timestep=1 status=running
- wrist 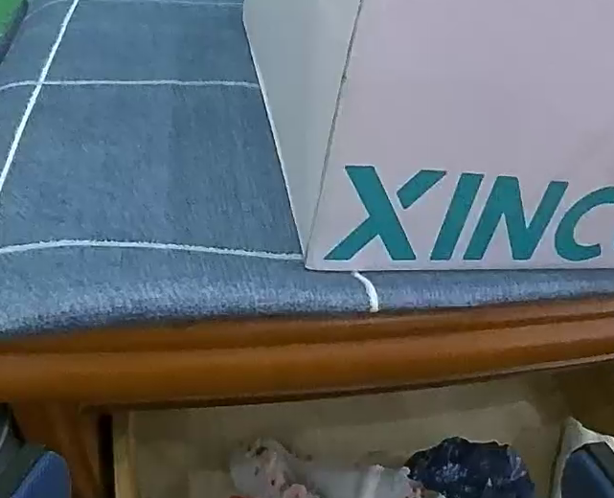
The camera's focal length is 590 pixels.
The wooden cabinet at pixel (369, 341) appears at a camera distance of 191 mm.
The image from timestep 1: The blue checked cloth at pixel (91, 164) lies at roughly 221 mm from the camera.
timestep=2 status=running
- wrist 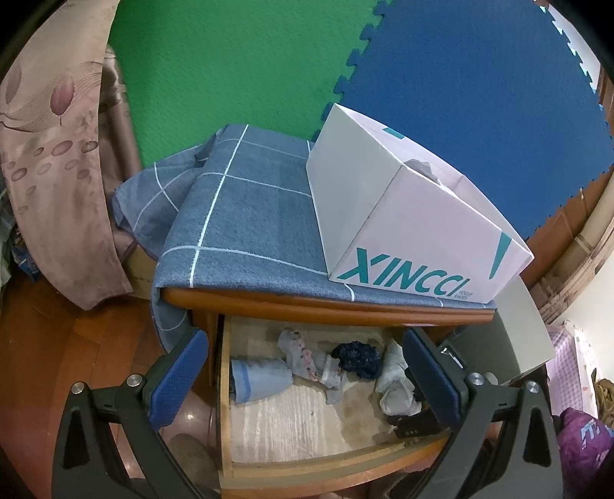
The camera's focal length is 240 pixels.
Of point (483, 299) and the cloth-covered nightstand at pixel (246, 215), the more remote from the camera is point (483, 299).
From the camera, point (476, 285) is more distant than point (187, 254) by 76 mm.
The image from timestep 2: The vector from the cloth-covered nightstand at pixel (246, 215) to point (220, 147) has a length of 172 mm.
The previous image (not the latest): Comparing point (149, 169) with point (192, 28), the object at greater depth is point (192, 28).
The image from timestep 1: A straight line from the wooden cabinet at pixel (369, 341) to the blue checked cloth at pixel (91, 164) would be 127 mm long.
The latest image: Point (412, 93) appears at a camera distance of 401 mm.
